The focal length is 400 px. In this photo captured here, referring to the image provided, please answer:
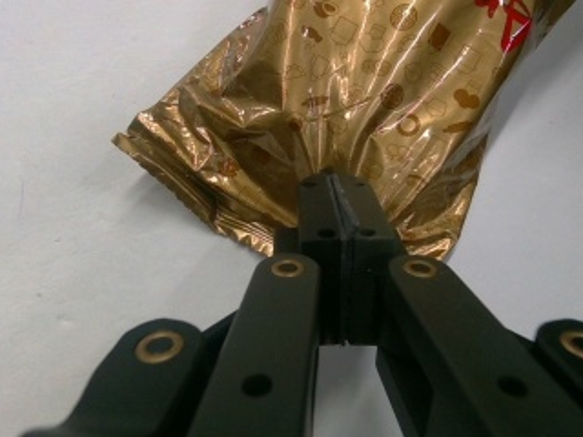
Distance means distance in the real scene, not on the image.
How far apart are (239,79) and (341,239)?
2.14 inches

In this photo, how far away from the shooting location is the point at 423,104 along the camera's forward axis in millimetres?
107

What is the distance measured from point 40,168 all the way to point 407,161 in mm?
104

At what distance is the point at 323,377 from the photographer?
9.6 centimetres

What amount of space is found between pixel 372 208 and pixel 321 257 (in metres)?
0.018

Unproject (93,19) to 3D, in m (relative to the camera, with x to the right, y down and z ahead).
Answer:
(-0.070, -0.071, 0.141)

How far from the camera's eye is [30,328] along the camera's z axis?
0.097 m

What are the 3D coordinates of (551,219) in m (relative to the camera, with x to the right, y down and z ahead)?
(0.079, 0.000, 0.116)

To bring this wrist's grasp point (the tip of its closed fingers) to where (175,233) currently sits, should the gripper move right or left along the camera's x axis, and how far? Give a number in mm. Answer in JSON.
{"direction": "left", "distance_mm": 46}

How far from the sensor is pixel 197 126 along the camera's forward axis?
102 mm

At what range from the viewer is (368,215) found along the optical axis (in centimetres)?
8.6

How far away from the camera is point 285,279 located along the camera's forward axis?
7.1cm

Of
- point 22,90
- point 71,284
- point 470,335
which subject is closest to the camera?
point 470,335

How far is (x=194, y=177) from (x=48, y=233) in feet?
0.145

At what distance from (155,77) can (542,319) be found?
0.138m

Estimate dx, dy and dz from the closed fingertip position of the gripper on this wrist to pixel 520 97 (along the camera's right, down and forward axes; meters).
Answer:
(0.067, -0.049, 0.024)

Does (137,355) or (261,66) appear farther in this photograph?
(261,66)

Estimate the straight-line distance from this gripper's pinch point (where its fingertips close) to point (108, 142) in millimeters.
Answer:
76

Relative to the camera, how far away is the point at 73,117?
0.123 m

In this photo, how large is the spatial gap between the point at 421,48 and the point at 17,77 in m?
0.126

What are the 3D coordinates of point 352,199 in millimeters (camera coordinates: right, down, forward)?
(15, -5, 93)

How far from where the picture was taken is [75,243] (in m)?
0.107

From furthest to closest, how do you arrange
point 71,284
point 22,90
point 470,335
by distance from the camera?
point 22,90 → point 71,284 → point 470,335

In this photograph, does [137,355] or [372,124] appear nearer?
[137,355]

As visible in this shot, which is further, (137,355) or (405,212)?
(405,212)

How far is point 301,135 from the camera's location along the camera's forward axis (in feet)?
0.342

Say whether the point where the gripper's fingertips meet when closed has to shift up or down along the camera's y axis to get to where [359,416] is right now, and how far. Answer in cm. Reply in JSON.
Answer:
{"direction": "down", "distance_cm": 4.0}
